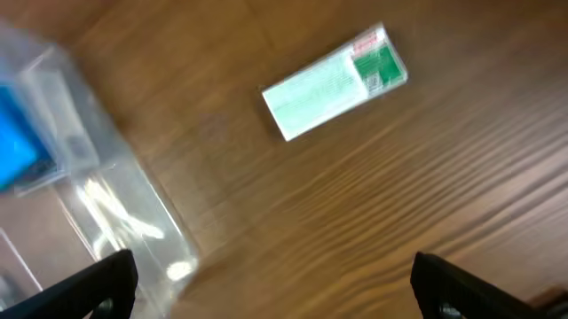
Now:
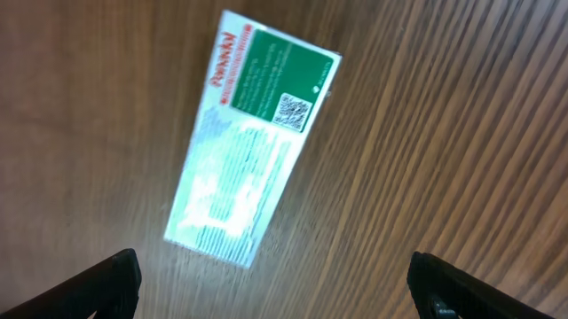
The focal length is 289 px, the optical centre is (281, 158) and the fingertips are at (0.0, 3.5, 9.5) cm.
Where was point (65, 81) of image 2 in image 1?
out of view
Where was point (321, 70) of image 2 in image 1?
[394, 76]
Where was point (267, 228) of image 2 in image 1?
[317, 125]
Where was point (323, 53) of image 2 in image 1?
[400, 71]
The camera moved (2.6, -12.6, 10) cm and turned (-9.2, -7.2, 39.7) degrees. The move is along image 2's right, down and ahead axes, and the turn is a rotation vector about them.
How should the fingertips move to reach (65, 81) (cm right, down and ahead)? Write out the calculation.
Match in image 1: out of view, so can't triangulate
Estimated depth ≈ 16.0 cm
Right of the camera = (x - centre x) * depth / focal length = (65 - 281) * 16.0 / 289 = -12.0 cm
Down from the camera = (y - centre y) * depth / focal length = (81 - 158) * 16.0 / 289 = -4.3 cm
Offset = (right, down, depth) - fingertips = (-12.0, -4.3, 16.0) - (0.0, 3.5, 9.5) = (-12.0, -7.8, 6.5) cm
Between the fingers? no
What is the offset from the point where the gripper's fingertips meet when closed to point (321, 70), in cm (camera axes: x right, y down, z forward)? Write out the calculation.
Match in image 1: (394, 76)
Lens distortion: small
With the camera's turn undone = (394, 76) rotated by (9.2, 7.2, -39.7) degrees = (339, -54)
Shift in y = -54 - 70 = -124 px
Pixels from centre = -54 - 158 = -212 px
Depth = (focal length * move down - pixels from centre * move ahead) / shift = (289 * (-12.6) - (-212) * 10) / (-124) = (-3641.4 - (-2120)) / (-124) = -1521.4 / (-124) = 12.3 cm
Right of the camera = (x - centre x) * depth / focal length = (321 - 281) * 12.3 / 289 = 1.7 cm
Down from the camera = (y - centre y) * depth / focal length = (70 - 158) * 12.3 / 289 = -3.7 cm
Offset = (right, down, depth) - fingertips = (1.7, -3.7, 12.3) - (0.0, 3.5, 9.5) = (1.7, -7.2, 2.8) cm
Between the fingers? no
